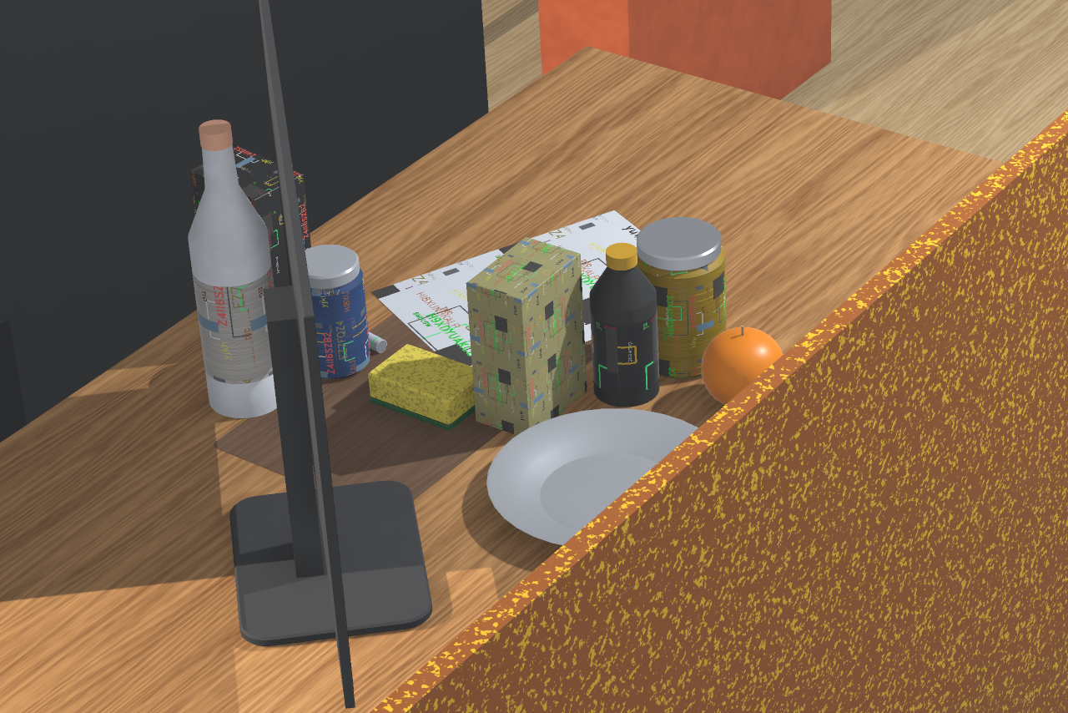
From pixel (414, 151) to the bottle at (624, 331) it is 3 ft.
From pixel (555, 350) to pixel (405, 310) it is 1 ft.
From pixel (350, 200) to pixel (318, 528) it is 3 ft.
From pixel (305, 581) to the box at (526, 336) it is 1 ft.
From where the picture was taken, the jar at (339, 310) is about 9 ft away.
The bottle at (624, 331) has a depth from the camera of 9 ft.
